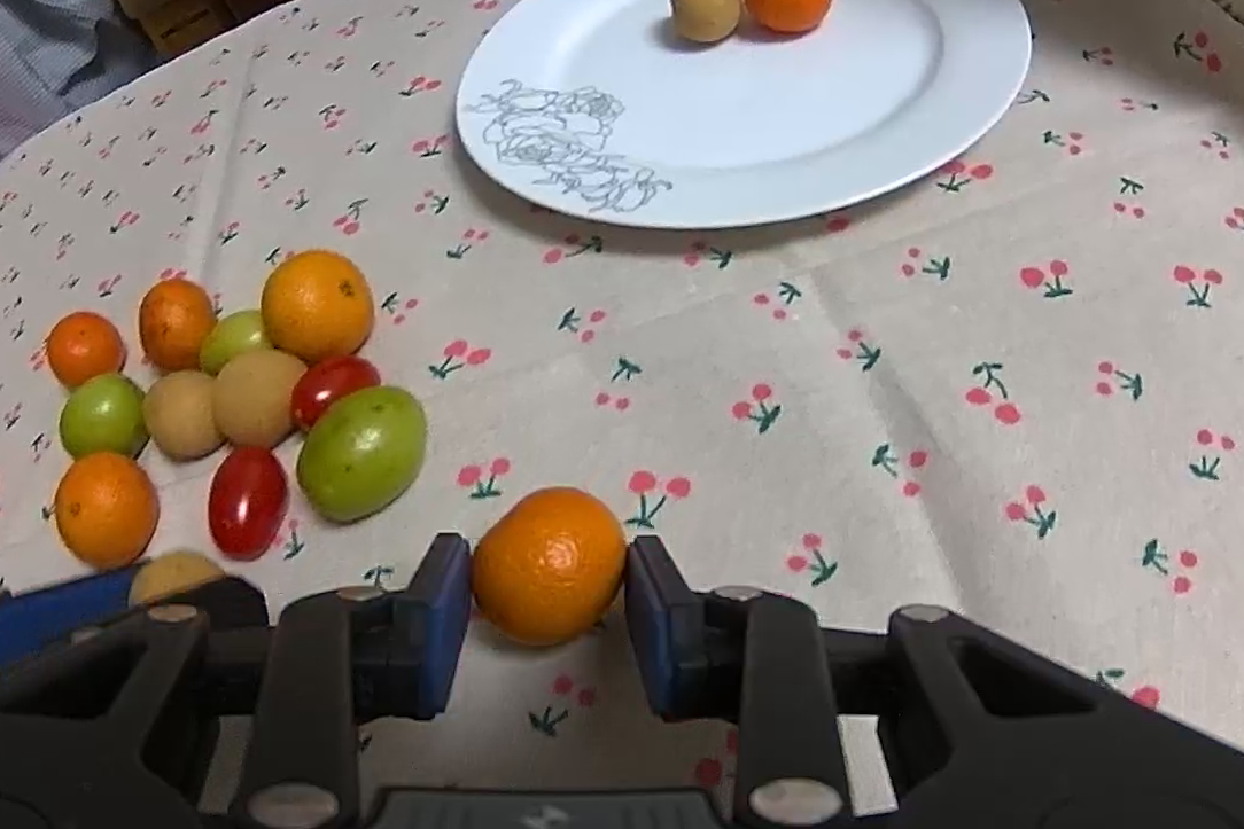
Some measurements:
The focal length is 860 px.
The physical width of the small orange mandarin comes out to 2.4 cm.
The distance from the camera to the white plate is 21.8 cm.
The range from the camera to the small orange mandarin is 13.7 cm.
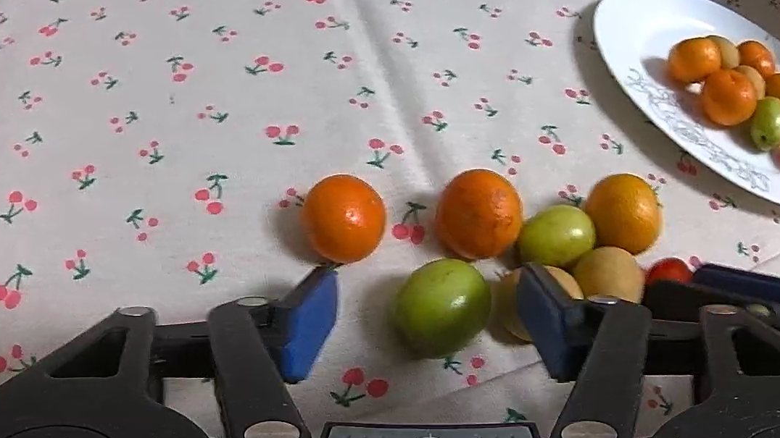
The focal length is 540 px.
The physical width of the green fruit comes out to 3.3 cm.
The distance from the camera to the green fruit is 15.8 cm.
